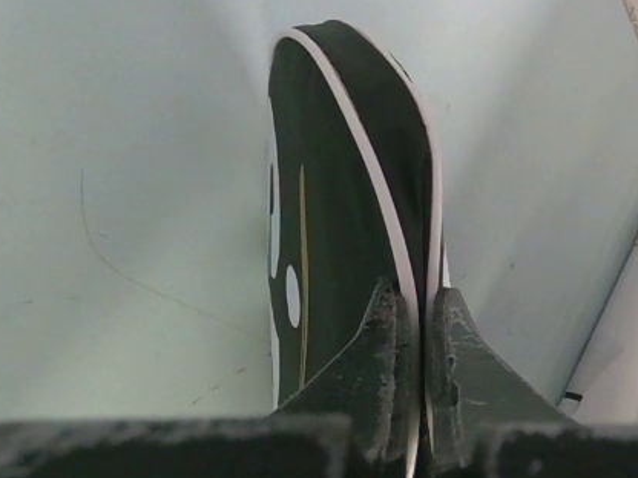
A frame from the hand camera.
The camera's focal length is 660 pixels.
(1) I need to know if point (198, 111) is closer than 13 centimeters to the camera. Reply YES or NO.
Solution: NO
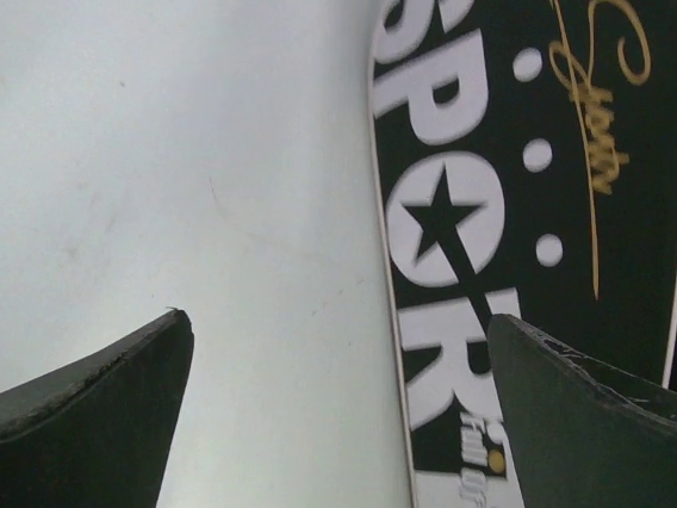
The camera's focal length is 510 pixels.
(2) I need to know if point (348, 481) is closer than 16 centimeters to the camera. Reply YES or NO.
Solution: NO
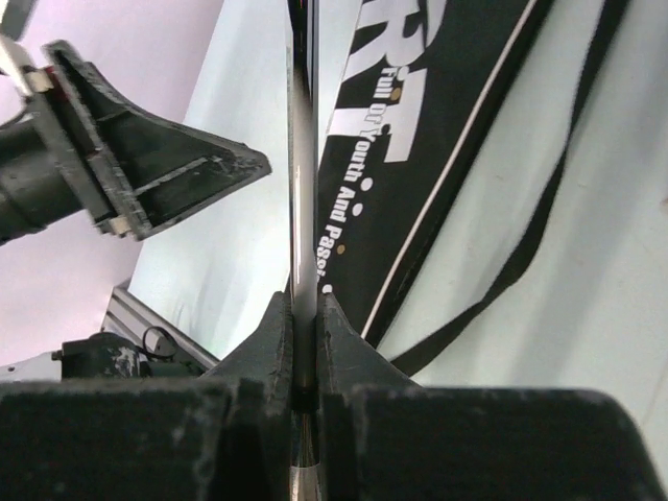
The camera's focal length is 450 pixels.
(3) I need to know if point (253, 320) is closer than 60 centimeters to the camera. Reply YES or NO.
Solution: YES
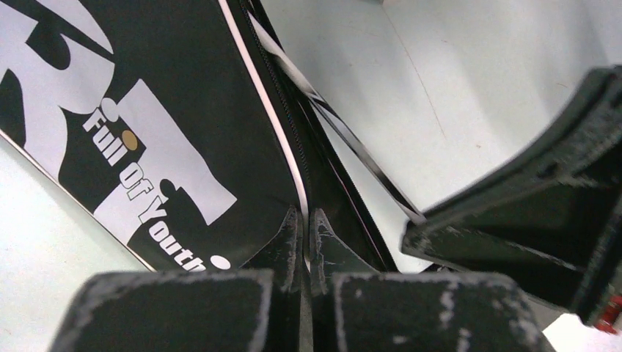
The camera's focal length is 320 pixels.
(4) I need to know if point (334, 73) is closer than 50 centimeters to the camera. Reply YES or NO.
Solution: YES
